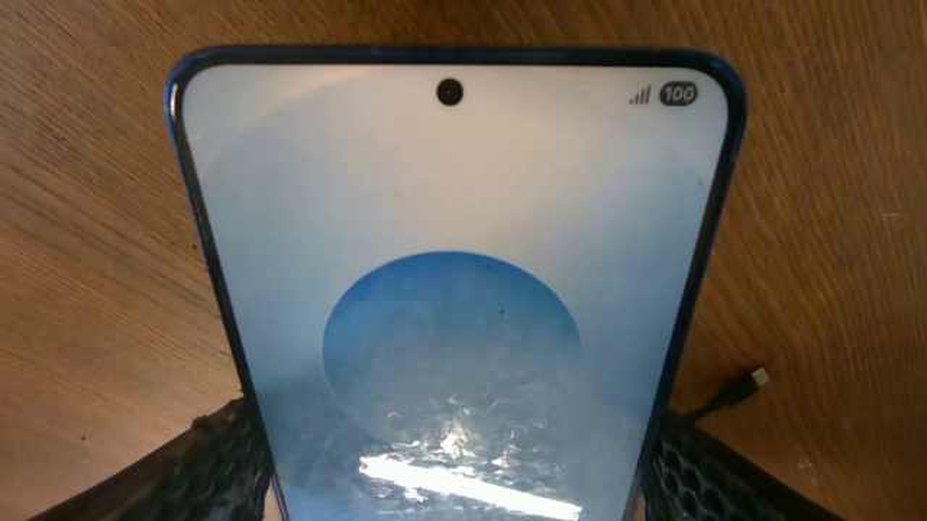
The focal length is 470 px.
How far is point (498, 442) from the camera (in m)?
0.088
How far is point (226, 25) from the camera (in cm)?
13.4
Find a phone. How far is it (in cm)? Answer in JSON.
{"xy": [455, 197], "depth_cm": 6.5}
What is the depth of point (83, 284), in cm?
17.8
